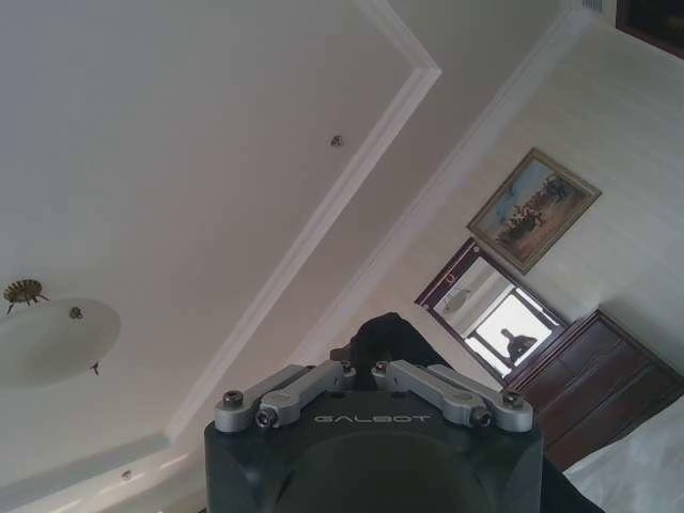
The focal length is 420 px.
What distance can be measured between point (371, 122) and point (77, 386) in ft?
8.216

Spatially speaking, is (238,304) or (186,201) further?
(238,304)

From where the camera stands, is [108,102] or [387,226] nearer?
[108,102]

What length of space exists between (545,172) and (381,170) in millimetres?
1297

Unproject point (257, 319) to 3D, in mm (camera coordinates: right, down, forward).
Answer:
(-640, 469, 3334)

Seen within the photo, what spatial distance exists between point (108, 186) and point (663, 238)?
3356mm

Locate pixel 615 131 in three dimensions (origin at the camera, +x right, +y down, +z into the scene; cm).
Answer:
(198.5, -91.9, 296.9)

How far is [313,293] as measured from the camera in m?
3.682

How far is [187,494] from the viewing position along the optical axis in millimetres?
4522

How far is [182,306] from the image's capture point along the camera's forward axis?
2.740m

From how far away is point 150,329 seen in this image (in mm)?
2681

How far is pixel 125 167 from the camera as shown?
184.0 centimetres

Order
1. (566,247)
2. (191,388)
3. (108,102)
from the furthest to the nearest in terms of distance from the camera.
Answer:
1. (191,388)
2. (566,247)
3. (108,102)

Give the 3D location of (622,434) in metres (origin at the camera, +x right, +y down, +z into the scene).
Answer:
(1.702, 1.042, 2.480)

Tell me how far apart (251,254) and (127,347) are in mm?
983

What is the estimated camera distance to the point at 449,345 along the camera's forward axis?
352.9 centimetres

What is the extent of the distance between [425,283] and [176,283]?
2.096 m

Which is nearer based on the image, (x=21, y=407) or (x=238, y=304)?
(x=21, y=407)

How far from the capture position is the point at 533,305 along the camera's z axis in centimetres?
316.6

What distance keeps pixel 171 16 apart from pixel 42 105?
568 mm

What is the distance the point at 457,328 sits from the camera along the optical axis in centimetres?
347.9

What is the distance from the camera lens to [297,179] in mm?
2663

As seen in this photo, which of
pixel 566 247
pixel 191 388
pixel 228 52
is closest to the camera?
pixel 228 52
